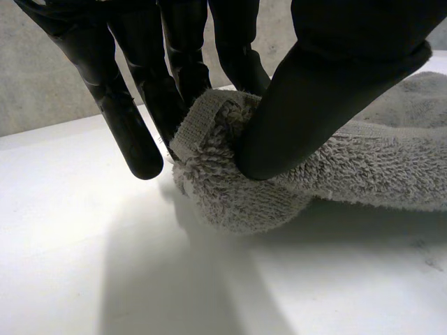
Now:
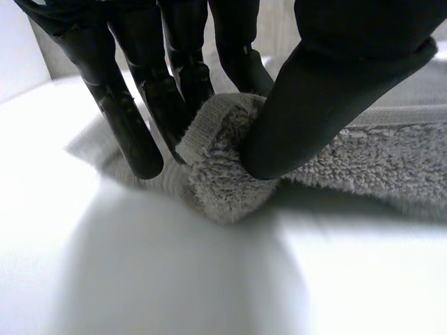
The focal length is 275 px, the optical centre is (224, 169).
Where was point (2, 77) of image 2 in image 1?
out of view
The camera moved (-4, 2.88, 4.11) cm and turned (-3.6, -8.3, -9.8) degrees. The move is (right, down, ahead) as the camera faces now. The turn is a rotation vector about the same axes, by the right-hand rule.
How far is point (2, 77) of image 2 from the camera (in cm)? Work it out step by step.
Match in image 1: out of view, so can't triangulate
Estimated depth: about 50.4 cm
